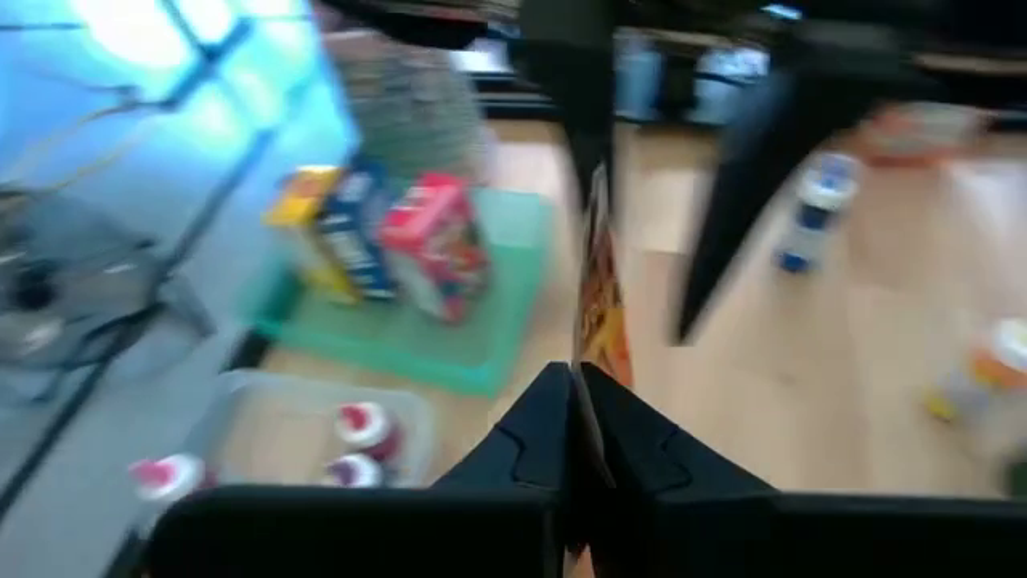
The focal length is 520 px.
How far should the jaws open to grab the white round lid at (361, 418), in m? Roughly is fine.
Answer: roughly 0.04 m
